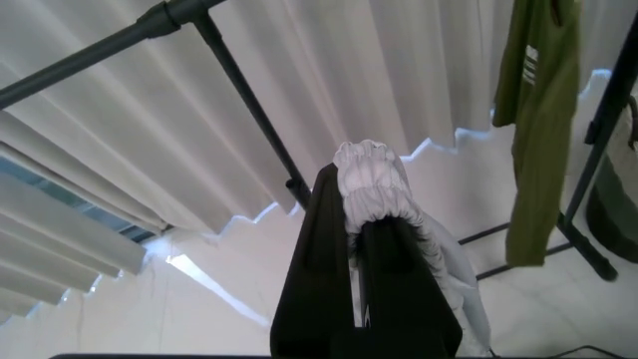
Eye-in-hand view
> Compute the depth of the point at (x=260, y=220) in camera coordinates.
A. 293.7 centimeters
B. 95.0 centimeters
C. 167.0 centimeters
C. 167.0 centimeters
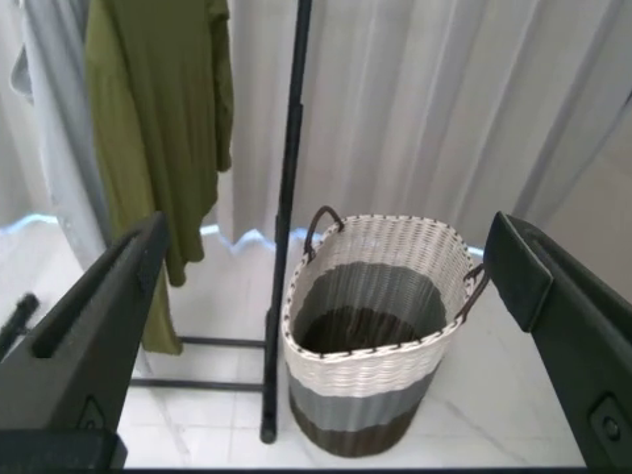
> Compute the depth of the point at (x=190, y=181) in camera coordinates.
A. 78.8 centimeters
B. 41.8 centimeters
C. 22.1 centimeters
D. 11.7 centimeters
A. 78.8 centimeters
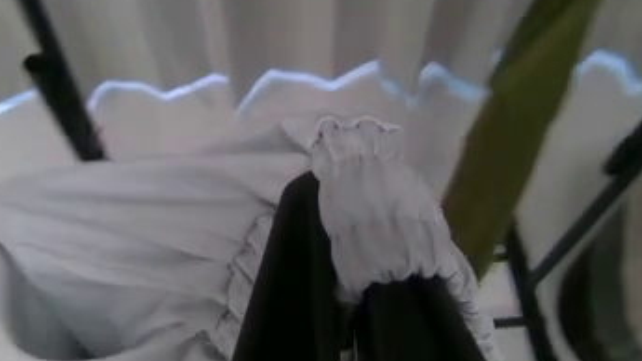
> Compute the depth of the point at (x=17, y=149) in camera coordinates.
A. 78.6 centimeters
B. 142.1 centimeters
B. 142.1 centimeters
